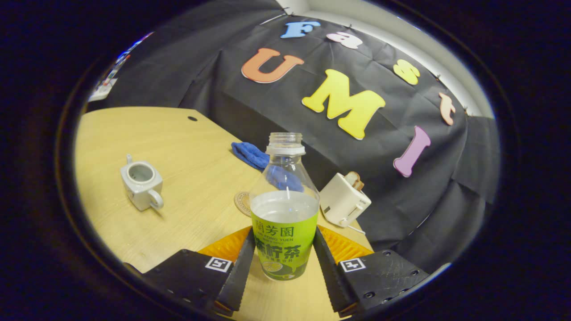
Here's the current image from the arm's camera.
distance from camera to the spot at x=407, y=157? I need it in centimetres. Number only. 53
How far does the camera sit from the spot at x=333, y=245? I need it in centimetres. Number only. 9
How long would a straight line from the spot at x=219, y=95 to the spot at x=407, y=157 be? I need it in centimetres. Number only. 111
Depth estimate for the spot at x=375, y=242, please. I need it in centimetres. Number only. 61
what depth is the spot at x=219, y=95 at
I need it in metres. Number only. 0.68
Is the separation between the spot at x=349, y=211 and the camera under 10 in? no
